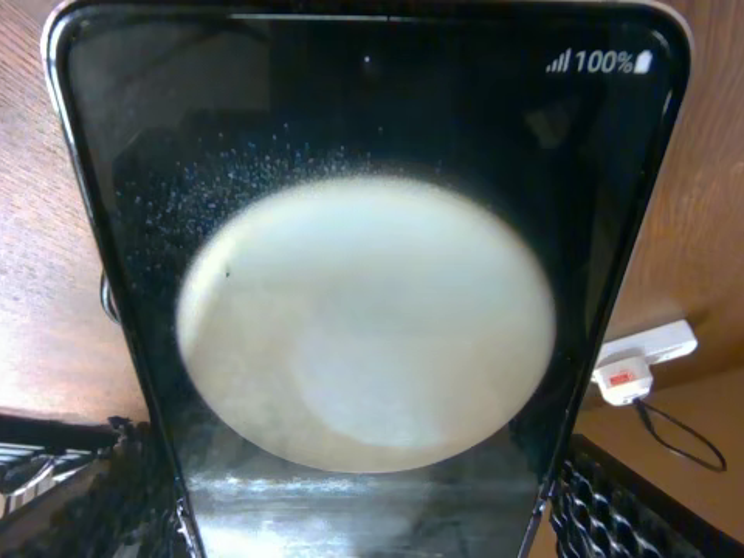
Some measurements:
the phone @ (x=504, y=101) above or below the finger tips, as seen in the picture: above
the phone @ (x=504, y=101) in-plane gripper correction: right: 0.017 m and up: 0.065 m
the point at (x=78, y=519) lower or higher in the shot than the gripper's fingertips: lower
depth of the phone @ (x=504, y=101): 0.062 m
